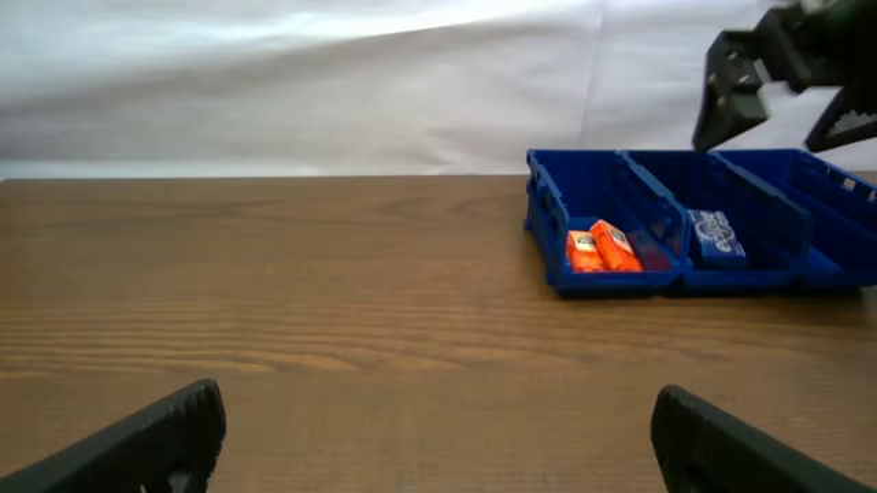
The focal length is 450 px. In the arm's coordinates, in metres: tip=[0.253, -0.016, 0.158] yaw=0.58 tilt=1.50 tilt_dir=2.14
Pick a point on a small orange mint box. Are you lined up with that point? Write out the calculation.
Small orange mint box: pixel (613, 245)
Where the gripper would land if lowered straight down: below the picture
Gap right in the picture ≈ 0.150 m
Gap up in the picture ≈ 0.285 m
Picture right, in the arm's axes = (cos(yaw), sin(yaw)) = (cos(0.58), sin(0.58)) = (0.836, 0.548)
Picture up, in the arm's axes = (-sin(yaw), cos(yaw)) = (-0.548, 0.836)
Move = gap right · picture right + gap up · picture up = 0.150 · (0.836, 0.548) + 0.285 · (-0.548, 0.836) = (-0.031, 0.320) m
New position = tip + move = (0.253, -0.016) + (-0.031, 0.320) = (0.222, 0.304) m
Distance to move = √((-0.031)² + 0.320²) = 0.321 m
Lined up (within 0.02 m)? 0.321 ≥ 0.02, so no
